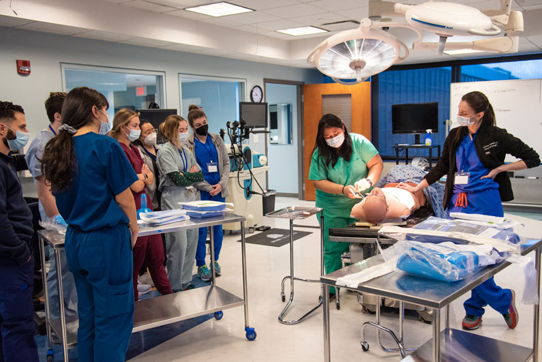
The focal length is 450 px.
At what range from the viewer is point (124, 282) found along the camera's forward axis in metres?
2.07

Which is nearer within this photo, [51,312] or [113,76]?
[51,312]

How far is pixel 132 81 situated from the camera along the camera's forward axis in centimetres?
566

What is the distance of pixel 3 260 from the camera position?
210 centimetres

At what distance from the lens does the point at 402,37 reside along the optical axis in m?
6.83

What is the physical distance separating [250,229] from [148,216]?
3313 mm

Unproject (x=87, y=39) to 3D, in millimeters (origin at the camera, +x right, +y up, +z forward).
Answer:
(-2022, 1563, 4969)

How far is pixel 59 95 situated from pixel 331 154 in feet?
6.02

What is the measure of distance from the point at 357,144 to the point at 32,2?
3.18m

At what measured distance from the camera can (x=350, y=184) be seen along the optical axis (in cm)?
324

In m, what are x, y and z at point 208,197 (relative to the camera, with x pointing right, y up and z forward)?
(-0.55, -0.14, 3.96)

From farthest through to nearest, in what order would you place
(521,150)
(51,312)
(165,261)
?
(165,261), (51,312), (521,150)

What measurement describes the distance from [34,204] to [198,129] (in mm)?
1437

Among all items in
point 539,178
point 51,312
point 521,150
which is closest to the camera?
point 521,150

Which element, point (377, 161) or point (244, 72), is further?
point (244, 72)

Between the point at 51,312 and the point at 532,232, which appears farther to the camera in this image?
the point at 532,232

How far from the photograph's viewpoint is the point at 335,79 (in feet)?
6.48

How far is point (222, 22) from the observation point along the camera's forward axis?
5.79 meters

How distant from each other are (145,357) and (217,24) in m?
4.51

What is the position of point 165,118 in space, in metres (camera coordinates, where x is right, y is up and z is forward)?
(-1.14, 0.68, 4.86)

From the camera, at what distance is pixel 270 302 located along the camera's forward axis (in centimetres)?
350

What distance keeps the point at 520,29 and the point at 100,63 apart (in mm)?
4476

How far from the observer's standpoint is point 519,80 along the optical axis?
6727 mm
